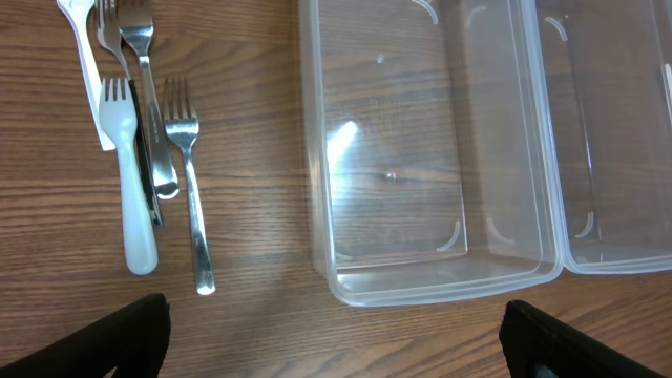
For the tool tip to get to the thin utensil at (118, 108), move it 17.1 cm to the left, 1.3 cm up and 19.4 cm forward.
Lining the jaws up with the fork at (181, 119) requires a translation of 12.7 cm to the left and 0.2 cm up.
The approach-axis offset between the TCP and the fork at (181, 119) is 20.5 cm.
